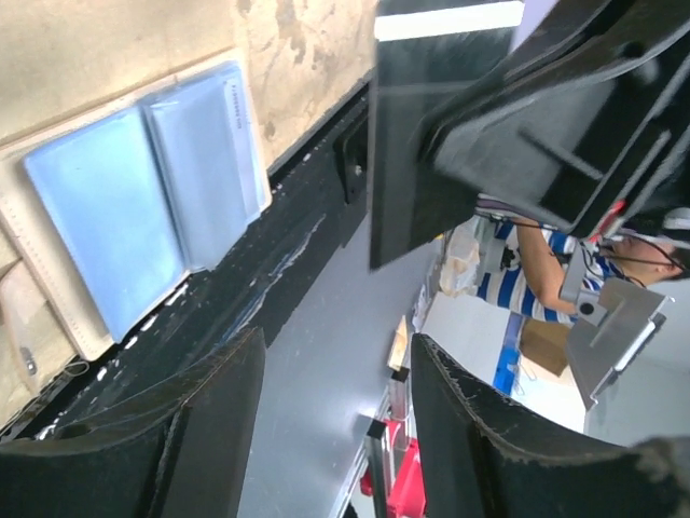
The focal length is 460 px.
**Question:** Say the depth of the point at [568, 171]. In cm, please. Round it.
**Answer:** 18 cm

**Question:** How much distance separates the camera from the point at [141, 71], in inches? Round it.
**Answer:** 8 in

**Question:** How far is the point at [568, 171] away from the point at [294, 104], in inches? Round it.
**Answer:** 9 in

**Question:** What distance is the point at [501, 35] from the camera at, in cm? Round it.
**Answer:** 14 cm

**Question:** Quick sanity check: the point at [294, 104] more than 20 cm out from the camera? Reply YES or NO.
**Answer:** YES

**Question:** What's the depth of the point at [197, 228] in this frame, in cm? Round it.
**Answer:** 26 cm

